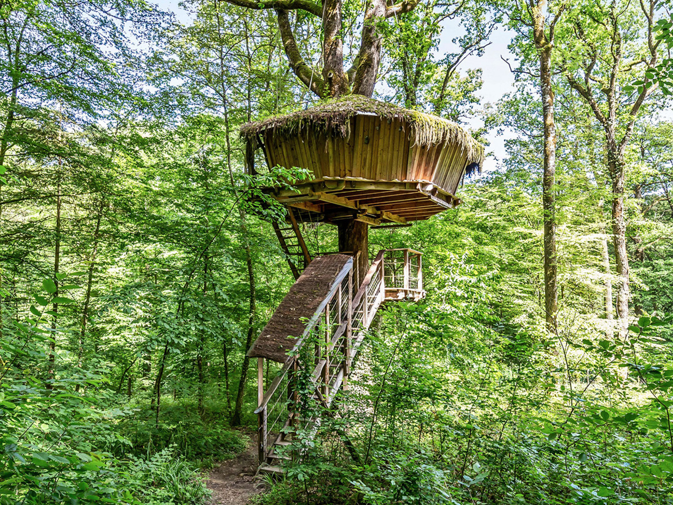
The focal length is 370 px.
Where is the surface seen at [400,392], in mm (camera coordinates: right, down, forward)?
(677, 1471, 3902)

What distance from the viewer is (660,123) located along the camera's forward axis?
18.6 m

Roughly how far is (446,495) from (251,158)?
220 inches

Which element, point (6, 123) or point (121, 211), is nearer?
point (6, 123)

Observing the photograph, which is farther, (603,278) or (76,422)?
(603,278)

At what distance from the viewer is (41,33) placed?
5.44 meters

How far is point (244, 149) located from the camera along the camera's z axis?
6.73 metres

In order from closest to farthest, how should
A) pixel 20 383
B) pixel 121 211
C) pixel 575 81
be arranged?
pixel 20 383, pixel 121 211, pixel 575 81

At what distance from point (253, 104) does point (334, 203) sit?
13.3 feet

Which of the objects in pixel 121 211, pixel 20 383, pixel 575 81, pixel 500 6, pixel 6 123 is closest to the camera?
pixel 20 383

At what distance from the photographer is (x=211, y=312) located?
18.8 ft

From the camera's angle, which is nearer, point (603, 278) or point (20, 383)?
point (20, 383)

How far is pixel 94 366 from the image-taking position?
4.01m

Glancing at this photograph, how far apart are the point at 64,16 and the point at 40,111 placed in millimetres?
1560

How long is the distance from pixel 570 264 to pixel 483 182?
17.7 ft

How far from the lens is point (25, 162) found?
5.91 metres

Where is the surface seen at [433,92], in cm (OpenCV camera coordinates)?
(336, -557, 1285)

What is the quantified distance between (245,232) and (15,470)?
541 centimetres

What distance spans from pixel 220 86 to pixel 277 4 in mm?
2059

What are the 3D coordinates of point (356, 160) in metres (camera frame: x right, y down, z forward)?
(0.32, -1.43, 5.79)

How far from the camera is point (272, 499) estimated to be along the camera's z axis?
14.1ft

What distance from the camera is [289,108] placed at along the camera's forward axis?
32.7 ft

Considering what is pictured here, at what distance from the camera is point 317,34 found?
32.7ft
